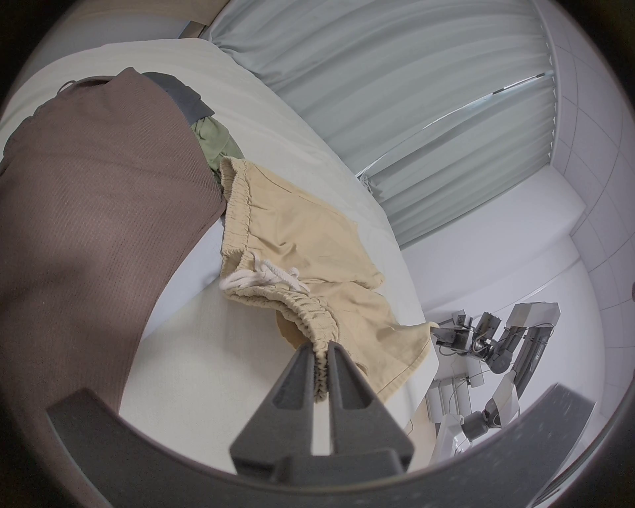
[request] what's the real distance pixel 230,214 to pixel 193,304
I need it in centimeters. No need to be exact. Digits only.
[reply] 10
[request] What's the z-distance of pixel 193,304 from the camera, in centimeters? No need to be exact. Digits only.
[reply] 13
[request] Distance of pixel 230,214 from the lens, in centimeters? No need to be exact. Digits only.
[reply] 17
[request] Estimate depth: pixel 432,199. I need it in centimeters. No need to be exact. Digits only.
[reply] 153
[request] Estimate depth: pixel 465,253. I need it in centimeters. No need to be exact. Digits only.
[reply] 168
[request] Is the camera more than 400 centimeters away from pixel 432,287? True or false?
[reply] False
